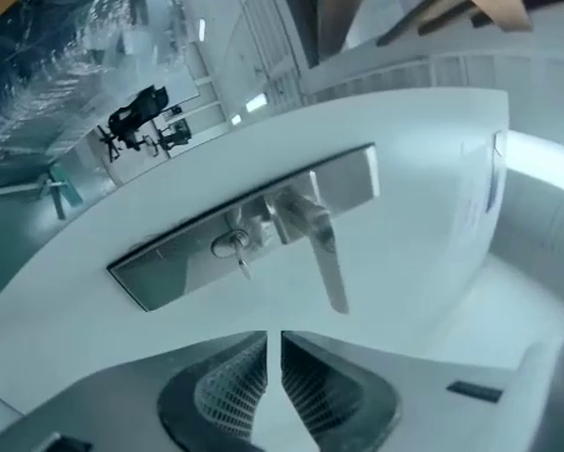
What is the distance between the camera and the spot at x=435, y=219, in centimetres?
30.7 centimetres.

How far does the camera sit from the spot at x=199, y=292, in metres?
0.177 metres.

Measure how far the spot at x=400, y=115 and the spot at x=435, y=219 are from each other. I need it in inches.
8.8 inches.

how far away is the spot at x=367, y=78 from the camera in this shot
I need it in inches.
55.4 inches.

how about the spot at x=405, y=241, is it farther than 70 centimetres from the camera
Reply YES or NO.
NO.

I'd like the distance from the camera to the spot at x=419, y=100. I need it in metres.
0.194 metres.

